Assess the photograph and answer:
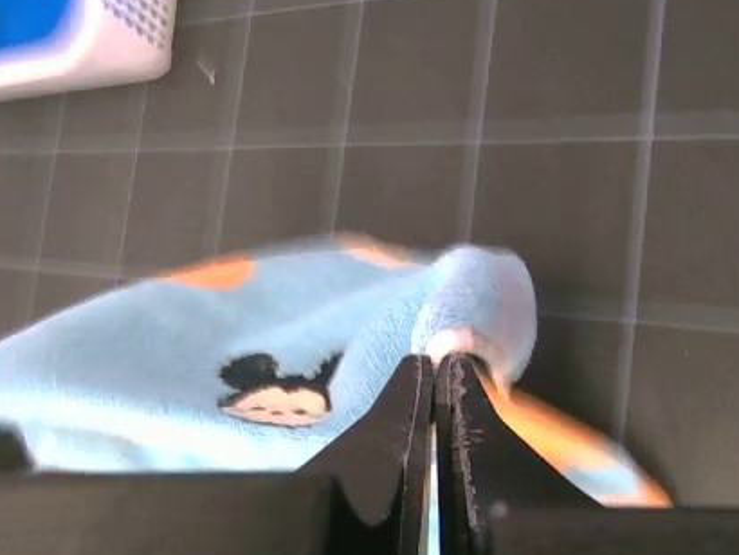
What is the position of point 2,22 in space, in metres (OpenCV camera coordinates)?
(-0.333, -0.233, 0.686)

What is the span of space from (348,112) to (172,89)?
178 millimetres

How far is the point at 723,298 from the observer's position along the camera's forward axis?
36.4 cm

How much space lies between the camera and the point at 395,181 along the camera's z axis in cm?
47.9

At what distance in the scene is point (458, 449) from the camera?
92 mm

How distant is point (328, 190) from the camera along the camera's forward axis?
50.6 centimetres

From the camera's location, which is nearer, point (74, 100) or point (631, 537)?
point (631, 537)

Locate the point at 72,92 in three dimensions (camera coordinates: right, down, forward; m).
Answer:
(-0.263, -0.165, 0.664)

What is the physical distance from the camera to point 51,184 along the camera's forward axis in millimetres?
664

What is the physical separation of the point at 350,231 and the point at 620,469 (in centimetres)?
23.6

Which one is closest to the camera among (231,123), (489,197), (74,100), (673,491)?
(673,491)

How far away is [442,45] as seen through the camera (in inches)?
18.62

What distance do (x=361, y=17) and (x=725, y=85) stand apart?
0.256 metres

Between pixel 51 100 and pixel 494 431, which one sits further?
pixel 51 100

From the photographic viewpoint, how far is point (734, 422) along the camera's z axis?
35.3cm

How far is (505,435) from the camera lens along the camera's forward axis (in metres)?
0.097

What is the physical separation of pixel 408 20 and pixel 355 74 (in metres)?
0.052

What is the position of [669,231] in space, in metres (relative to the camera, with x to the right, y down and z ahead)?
(0.169, -0.026, 0.382)

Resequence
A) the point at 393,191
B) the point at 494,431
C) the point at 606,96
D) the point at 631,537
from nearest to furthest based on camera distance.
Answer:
the point at 631,537
the point at 494,431
the point at 606,96
the point at 393,191

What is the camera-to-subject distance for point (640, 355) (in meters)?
0.383

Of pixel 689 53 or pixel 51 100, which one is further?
pixel 51 100

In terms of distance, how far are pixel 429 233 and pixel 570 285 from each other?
100mm
